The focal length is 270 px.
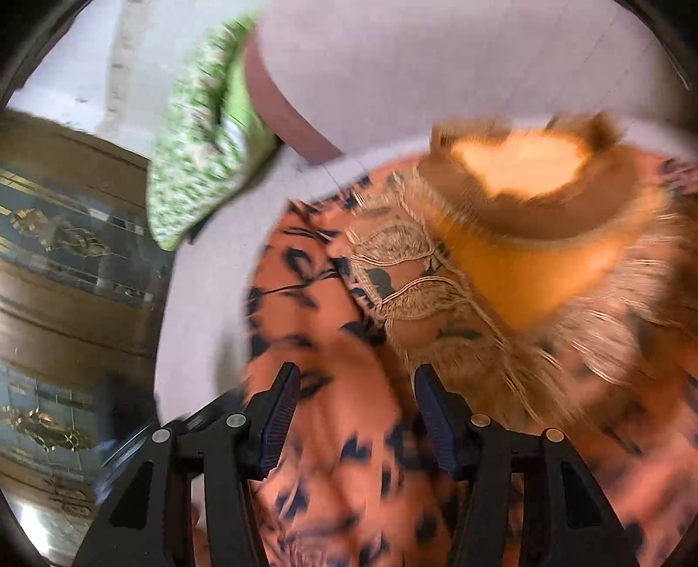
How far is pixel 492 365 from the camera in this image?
123mm

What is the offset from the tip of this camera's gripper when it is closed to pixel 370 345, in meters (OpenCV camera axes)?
(0.010, -0.004, 0.044)

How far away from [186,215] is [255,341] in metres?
0.362

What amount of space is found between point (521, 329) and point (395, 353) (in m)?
0.076

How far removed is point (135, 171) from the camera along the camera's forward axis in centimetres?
71.3

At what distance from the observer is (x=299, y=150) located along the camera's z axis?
32.6 centimetres

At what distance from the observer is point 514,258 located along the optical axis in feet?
0.417

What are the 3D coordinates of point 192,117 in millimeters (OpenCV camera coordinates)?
(-231, -256, 274)

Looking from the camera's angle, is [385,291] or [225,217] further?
[225,217]

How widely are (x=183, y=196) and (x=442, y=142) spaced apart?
1.332 feet

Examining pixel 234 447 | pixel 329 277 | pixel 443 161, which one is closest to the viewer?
pixel 234 447

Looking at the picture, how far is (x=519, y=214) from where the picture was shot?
13.1 cm

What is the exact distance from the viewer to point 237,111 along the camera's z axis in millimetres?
291

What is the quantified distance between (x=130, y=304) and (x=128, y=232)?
0.919 ft

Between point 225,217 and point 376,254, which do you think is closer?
point 376,254

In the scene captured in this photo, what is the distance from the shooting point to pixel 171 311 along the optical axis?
531 millimetres

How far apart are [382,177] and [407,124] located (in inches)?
3.37

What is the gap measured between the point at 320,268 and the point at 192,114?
321 millimetres

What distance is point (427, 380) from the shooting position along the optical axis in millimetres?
100

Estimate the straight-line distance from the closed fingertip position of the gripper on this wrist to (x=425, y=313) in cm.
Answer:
5.5

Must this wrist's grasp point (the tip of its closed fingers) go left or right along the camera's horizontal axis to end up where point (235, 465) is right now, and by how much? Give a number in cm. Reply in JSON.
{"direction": "left", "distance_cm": 3.3}

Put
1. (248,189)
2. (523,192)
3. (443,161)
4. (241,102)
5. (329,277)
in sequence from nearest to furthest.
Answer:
(523,192) → (443,161) → (329,277) → (241,102) → (248,189)

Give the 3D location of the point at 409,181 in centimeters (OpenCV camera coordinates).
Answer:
(4.2, -8.5, 18.6)

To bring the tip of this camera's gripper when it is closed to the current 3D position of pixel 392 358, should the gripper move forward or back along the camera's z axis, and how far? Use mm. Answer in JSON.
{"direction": "forward", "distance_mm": 32}

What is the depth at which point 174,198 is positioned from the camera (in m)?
0.381

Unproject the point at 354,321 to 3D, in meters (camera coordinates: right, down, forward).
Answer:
(0.001, 0.018, 0.185)

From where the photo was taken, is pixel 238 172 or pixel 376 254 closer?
pixel 376 254
